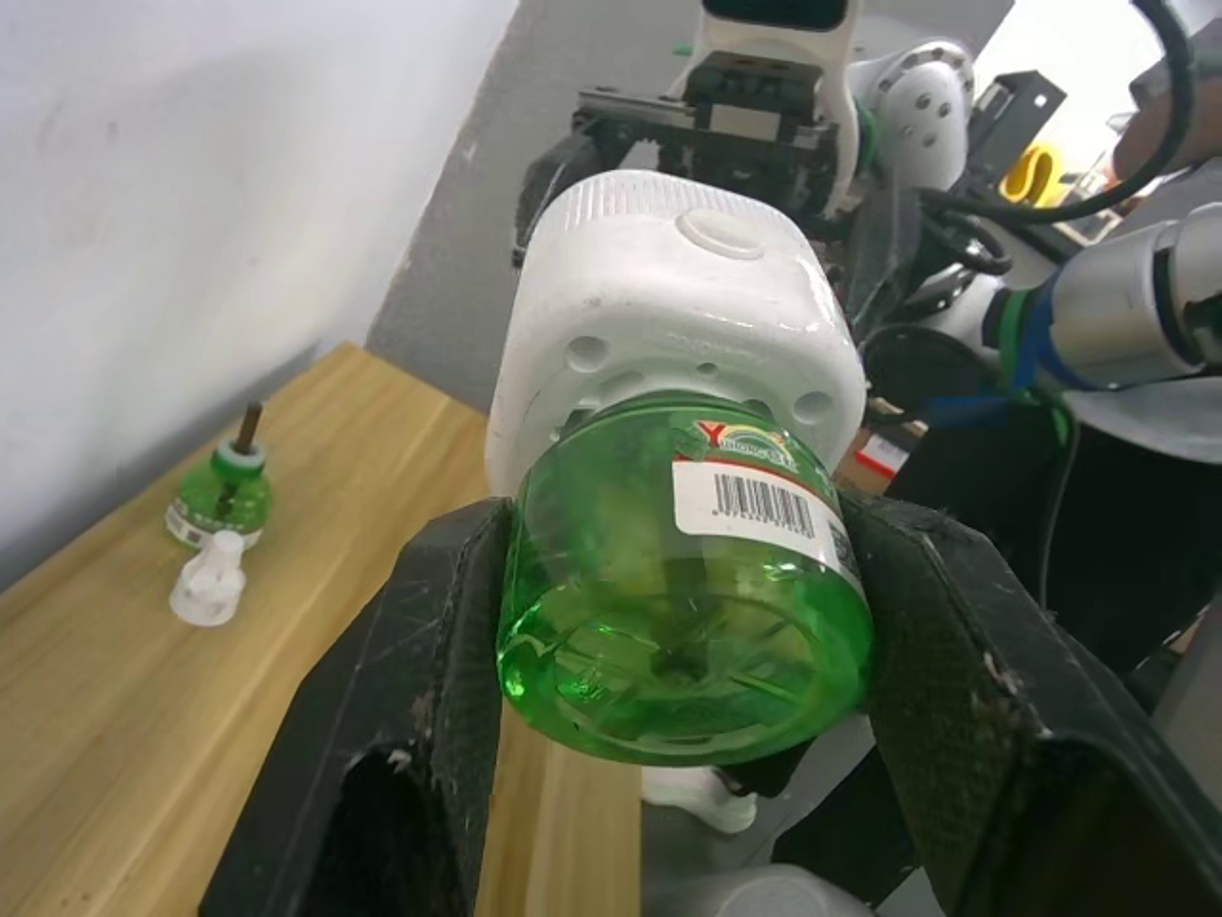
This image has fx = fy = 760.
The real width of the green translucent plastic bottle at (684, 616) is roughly 4 cm.
